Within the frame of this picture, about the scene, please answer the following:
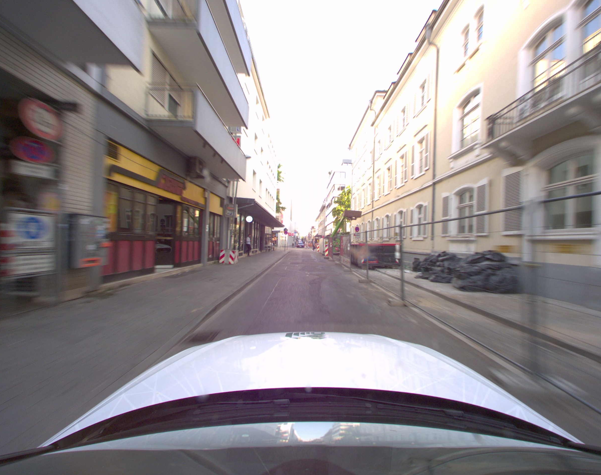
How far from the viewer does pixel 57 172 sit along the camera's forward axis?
180 inches

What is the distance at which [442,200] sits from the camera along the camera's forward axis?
1221cm

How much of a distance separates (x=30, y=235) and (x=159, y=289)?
2682mm

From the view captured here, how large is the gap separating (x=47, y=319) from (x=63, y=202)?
2.08 metres

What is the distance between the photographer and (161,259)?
8.96m

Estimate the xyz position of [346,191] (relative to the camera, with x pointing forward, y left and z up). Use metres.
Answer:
(56.45, -10.85, 10.54)

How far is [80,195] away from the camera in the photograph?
197 inches

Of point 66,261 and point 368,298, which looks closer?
point 66,261

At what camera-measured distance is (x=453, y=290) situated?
810 centimetres

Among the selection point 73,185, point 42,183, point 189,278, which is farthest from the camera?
point 189,278

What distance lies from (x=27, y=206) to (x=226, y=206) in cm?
923

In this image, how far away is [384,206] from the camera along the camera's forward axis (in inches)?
836

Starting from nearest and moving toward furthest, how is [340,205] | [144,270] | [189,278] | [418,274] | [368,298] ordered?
[368,298] < [144,270] < [189,278] < [418,274] < [340,205]

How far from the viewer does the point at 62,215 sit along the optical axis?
4.54 metres

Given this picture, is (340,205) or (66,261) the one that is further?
(340,205)

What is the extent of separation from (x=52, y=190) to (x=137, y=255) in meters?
2.77

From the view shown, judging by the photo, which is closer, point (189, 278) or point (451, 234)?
point (189, 278)

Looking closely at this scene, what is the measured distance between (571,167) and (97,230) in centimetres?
1190

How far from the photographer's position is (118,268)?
6.29m

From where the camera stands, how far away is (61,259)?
15.0ft

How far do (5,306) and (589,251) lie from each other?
12.5 m

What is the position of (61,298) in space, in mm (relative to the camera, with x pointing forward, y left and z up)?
(4600, 4517, -1138)

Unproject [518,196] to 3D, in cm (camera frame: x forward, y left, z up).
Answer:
(777, -705, 129)
